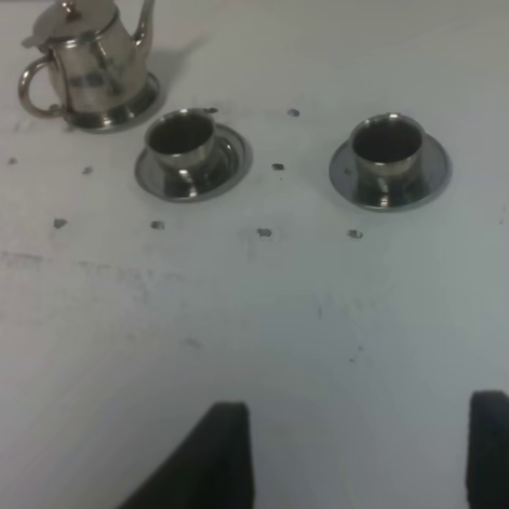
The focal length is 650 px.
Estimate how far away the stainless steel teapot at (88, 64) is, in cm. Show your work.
True size ~ 10.3 cm
Opposite edges: (29, 64), (145, 64)
Size in the image = 145 - 29 = 116 px
Distance = focal length * true size / size in the image = 650 * 10.3 / 116 = 57.7 cm
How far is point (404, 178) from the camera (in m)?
0.49
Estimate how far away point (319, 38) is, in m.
0.67
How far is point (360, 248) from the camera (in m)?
0.48
